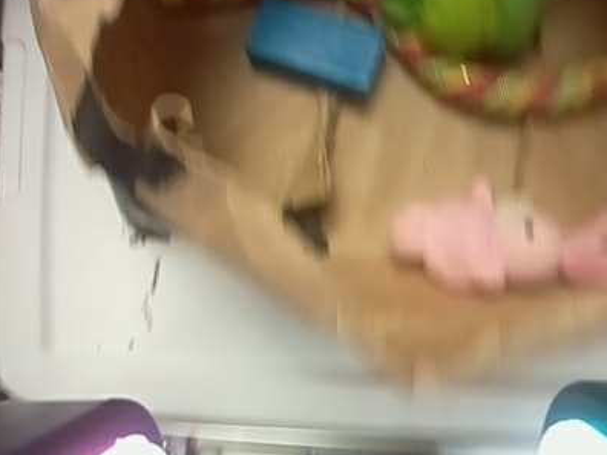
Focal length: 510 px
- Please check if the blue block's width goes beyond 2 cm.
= Yes.
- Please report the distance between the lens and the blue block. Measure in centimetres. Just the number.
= 24.8
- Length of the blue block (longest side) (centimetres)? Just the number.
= 6.5
